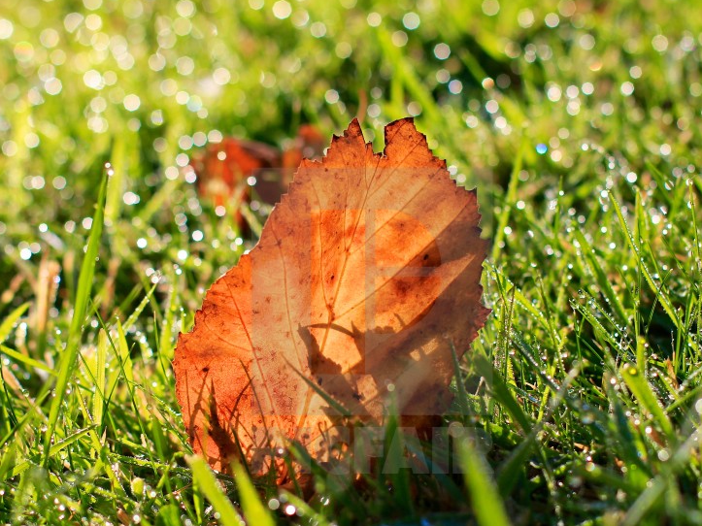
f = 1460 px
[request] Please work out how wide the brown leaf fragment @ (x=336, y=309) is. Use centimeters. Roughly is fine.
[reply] About 4 cm across.
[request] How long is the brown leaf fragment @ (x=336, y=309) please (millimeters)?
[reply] 67 mm or so.
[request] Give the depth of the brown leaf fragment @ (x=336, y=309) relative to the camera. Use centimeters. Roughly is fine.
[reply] The depth is 26 cm.
